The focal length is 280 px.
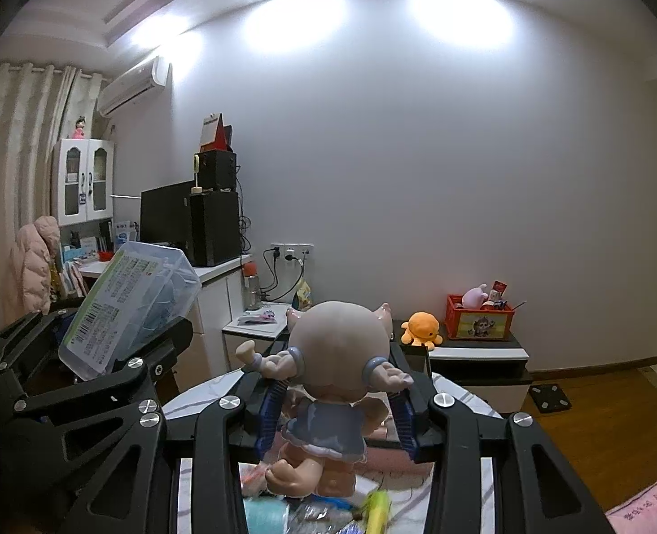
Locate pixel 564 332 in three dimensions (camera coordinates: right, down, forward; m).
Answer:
(1.456, 0.383, 1.204)

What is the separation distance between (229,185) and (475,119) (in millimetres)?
1324

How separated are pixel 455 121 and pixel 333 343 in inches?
57.76

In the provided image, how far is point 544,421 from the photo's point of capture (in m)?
0.932

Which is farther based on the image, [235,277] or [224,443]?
[235,277]

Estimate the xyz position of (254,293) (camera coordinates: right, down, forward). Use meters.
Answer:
(-0.406, 0.142, 1.471)

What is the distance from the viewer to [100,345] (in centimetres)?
9.5

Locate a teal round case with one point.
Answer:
(266, 521)

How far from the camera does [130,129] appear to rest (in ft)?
5.335

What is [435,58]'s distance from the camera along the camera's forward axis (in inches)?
43.12

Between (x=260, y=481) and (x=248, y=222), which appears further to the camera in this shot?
(x=248, y=222)

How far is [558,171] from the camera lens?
41.74 inches

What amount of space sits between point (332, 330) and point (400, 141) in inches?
54.25

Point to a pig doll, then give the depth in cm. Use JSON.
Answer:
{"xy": [335, 386], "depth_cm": 8.5}

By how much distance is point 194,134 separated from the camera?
1.496 meters

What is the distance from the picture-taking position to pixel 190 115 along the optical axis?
4.840ft

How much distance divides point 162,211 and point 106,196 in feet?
3.064

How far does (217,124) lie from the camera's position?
1193mm

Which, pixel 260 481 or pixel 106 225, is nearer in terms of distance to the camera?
pixel 260 481

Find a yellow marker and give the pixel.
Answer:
(376, 523)
